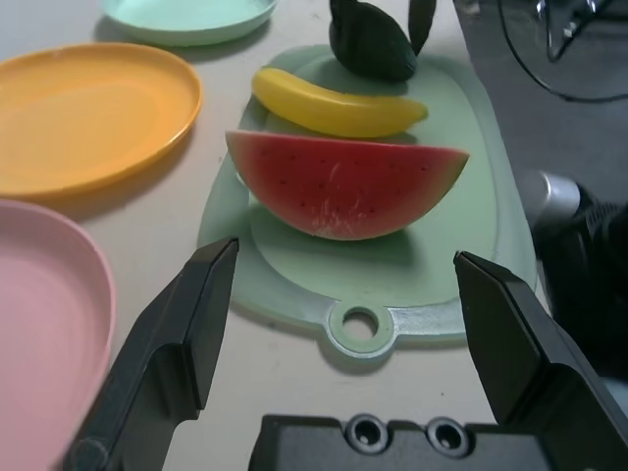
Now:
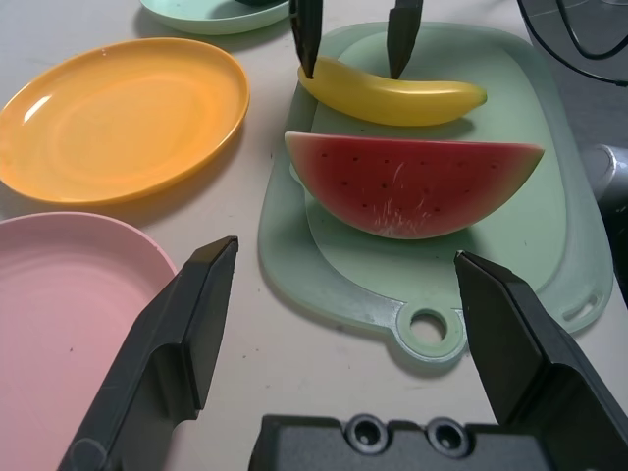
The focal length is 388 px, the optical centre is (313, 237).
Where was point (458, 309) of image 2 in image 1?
[391, 307]
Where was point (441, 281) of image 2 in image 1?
[375, 280]
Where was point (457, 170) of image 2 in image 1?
[389, 171]
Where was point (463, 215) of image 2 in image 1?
[397, 217]
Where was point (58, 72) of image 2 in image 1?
[3, 67]
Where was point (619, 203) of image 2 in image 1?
[553, 226]
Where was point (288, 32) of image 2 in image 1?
[248, 49]
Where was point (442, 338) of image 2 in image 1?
[373, 335]
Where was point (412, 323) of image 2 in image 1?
[345, 320]
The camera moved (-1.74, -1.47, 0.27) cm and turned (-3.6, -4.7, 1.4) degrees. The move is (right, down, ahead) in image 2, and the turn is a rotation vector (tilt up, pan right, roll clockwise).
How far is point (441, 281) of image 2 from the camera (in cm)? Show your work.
Same point in image 1: (375, 280)
Lens distortion: small
With the camera's turn undone = (375, 280) rotated by (3.6, 4.7, -1.4) degrees = (409, 254)
Parallax in x = 409 - 441 = -32 px
Pixels from centre = 409 - 313 = 96 px
Depth = (focal length × move right - pixels from centre × move ahead) / parallax = (388 × (-1.74) - 96 × 0.27) / (-32) = (-675.12 - 25.92) / (-32) = -701.04 / (-32) = 21.9 cm
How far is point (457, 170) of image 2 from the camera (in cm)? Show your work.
Same point in image 1: (389, 171)
Lens distortion: small
With the camera's turn undone = (389, 171) rotated by (3.6, 4.7, -1.4) degrees = (422, 142)
Parallax in x = 422 - 457 = -35 px
Pixels from centre = 422 - 313 = 109 px
Depth = (focal length × move right - pixels from centre × move ahead) / parallax = (388 × (-1.74) - 109 × 0.27) / (-35) = (-675.12 - 29.43) / (-35) = -704.55 / (-35) = 20.1 cm
